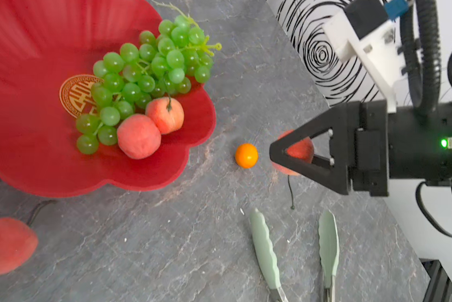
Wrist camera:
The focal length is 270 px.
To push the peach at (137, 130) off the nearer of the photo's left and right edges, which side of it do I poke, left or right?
right
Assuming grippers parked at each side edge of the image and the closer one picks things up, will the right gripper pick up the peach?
no
